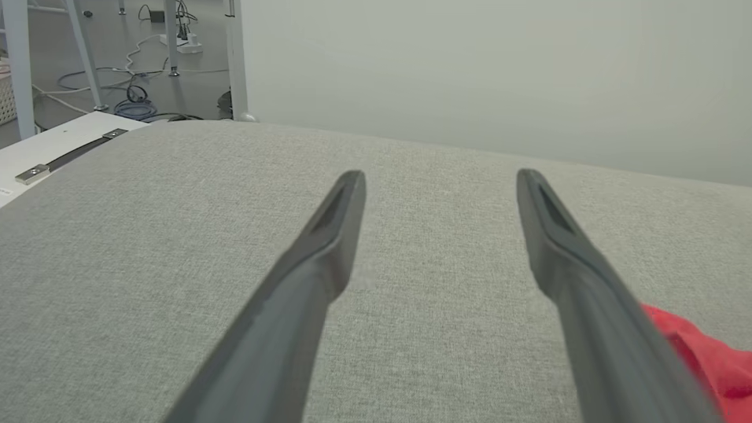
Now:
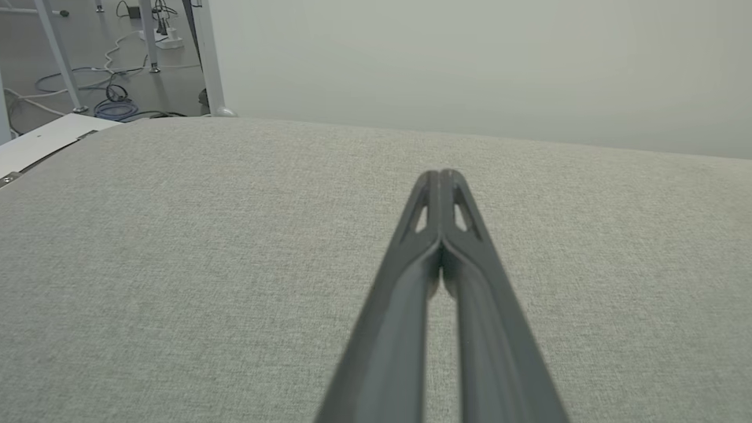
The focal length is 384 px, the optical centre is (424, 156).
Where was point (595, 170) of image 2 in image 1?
[608, 190]
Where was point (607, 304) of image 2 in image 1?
hidden
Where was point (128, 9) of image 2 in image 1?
[150, 13]
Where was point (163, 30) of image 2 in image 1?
[183, 35]
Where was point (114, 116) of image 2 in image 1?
[134, 116]
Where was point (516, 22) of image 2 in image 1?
[533, 46]
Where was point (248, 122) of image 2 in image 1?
[277, 128]
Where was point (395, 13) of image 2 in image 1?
[418, 32]
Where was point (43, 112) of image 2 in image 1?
[65, 108]
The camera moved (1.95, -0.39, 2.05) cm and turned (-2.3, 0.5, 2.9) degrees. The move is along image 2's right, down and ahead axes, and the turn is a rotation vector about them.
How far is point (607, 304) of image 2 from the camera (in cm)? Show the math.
In image 1: hidden, so can't triangulate
Depth by eye ≈ 25.4 cm
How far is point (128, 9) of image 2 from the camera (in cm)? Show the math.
In image 1: (150, 13)
Lens distortion: too large to triangulate
Depth by eye ≈ 202.9 cm
